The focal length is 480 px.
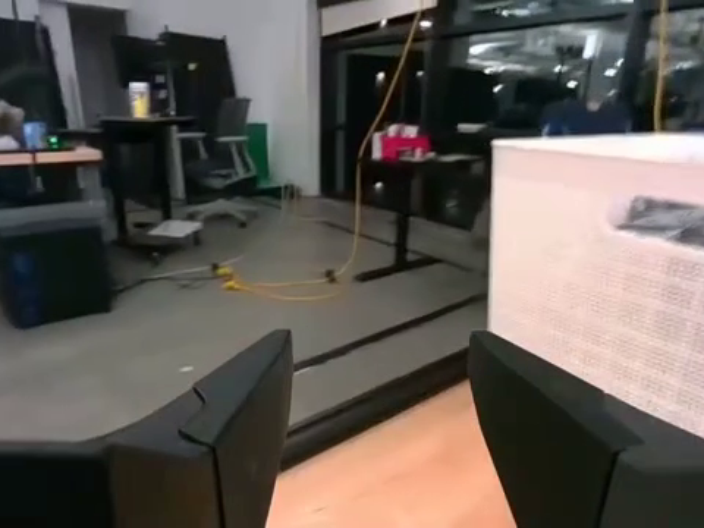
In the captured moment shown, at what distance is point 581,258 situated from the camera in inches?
11.89

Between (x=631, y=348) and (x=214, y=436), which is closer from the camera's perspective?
(x=214, y=436)

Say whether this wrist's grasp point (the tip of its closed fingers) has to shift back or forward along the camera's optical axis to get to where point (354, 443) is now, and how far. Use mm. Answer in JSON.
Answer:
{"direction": "forward", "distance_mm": 208}

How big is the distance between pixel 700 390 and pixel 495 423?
245 mm

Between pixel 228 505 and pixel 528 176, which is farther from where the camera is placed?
pixel 528 176

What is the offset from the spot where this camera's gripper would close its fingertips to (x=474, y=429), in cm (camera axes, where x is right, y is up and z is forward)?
(8.0, -9.6, 22.7)

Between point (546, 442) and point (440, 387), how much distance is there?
0.31 metres

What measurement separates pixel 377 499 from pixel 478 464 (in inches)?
2.88

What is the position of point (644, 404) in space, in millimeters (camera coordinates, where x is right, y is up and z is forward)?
(179, -86, 294)

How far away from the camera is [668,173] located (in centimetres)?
25.0

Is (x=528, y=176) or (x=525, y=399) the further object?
(x=528, y=176)

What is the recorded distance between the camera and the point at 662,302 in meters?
0.27

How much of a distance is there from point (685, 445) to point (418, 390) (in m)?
0.31

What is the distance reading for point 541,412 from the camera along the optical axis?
76 millimetres

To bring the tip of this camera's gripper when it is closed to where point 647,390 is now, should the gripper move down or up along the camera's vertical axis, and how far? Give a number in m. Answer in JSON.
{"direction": "down", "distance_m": 0.057}

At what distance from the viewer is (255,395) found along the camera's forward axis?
7.4 centimetres

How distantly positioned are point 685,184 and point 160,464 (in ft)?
0.92

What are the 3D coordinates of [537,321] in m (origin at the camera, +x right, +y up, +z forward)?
(0.131, -0.041, 0.340)

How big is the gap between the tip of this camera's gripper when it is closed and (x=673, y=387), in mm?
252

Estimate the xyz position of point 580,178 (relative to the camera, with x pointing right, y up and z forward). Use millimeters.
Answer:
(136, 51, 288)

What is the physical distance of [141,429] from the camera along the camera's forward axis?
0.199 feet

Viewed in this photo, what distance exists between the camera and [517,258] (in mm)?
342

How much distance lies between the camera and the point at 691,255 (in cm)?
25.4

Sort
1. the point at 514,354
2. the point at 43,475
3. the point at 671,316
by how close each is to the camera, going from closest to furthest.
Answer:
the point at 43,475, the point at 514,354, the point at 671,316

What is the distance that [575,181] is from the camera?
0.29 metres

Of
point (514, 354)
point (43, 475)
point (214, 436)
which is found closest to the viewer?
point (43, 475)

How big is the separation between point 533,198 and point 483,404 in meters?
0.25
